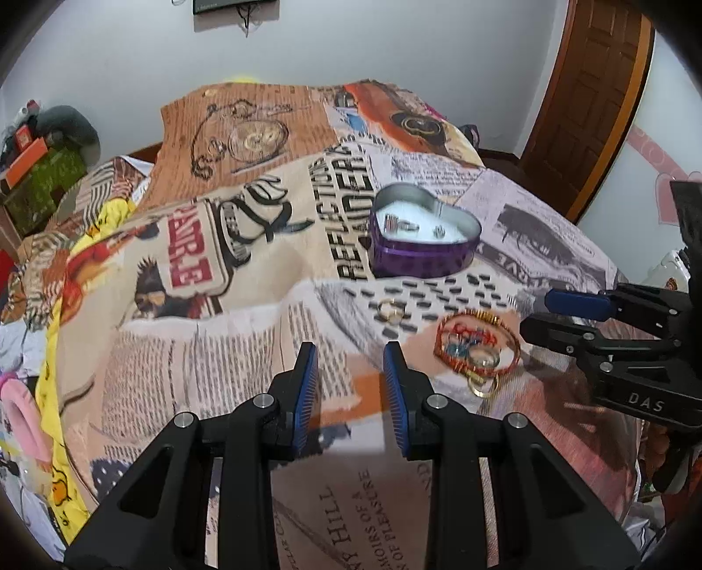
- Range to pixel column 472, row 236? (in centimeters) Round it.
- around 21 centimeters
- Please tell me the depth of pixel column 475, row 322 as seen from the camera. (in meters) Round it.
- around 0.18 meters
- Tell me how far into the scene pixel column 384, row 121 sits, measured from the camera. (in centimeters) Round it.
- around 61 centimeters
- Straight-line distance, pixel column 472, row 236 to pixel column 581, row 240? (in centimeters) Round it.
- around 22 centimeters
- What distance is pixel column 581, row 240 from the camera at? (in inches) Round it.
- around 10 inches
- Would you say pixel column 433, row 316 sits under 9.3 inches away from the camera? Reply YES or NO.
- YES
